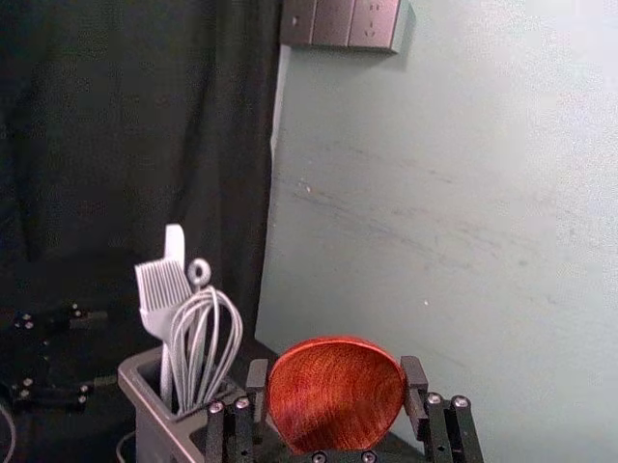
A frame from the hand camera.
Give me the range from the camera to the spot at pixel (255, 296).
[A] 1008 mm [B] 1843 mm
A

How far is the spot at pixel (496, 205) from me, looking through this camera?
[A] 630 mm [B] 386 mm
A

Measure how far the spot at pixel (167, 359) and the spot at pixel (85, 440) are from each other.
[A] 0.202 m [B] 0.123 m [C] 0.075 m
A

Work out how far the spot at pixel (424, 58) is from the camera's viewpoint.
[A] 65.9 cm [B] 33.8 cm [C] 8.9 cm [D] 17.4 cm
A

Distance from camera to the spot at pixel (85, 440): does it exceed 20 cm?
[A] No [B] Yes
B

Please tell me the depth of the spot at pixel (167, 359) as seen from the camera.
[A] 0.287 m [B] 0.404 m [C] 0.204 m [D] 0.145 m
A

